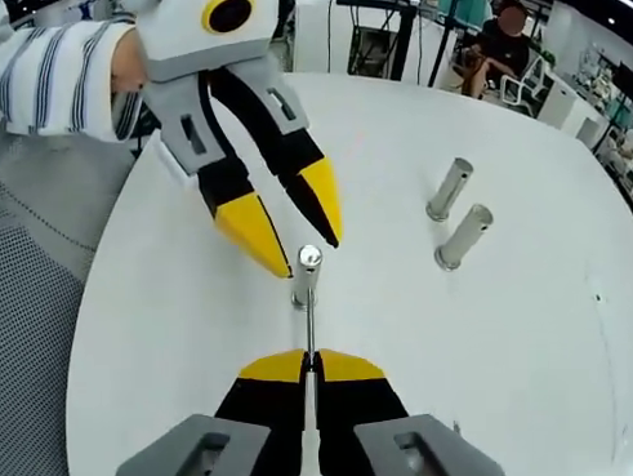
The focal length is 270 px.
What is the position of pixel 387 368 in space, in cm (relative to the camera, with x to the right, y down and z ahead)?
(5.0, 8.9, 16.8)

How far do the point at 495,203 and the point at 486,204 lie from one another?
0.02 meters

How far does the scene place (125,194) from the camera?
235 mm

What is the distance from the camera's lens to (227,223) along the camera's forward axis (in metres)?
0.12

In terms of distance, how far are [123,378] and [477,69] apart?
227.6 cm

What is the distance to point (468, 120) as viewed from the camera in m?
0.40

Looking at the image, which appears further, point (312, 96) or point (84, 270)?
point (312, 96)

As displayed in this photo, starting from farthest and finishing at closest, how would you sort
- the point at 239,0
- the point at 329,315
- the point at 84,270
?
1. the point at 84,270
2. the point at 329,315
3. the point at 239,0

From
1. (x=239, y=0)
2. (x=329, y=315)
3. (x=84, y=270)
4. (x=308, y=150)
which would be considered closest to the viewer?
(x=239, y=0)

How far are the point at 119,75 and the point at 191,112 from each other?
0.08 meters

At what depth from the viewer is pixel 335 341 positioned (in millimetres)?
177

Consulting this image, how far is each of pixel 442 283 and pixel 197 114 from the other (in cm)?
21.5

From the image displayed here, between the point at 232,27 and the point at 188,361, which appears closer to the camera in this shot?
the point at 232,27

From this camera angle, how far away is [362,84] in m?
0.42

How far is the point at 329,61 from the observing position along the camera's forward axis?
1.61m

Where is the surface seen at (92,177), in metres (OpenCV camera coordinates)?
(-0.251, -0.067, 0.225)

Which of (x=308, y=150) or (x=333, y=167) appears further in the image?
(x=333, y=167)

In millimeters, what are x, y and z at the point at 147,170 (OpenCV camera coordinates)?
(-188, -75, 257)

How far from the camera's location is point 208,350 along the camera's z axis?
0.534 ft

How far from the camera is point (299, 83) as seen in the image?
404 mm

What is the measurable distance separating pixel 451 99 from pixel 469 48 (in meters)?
1.80

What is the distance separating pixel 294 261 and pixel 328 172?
85mm

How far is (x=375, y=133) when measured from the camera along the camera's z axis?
328 mm
